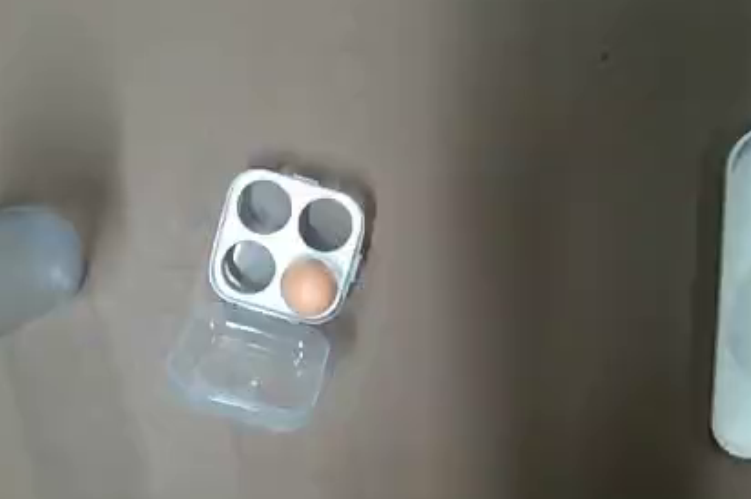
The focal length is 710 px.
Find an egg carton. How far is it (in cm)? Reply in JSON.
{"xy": [281, 219], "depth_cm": 53.5}
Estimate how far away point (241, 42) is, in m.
0.525
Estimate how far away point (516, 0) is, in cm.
51.5
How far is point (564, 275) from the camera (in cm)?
55.8
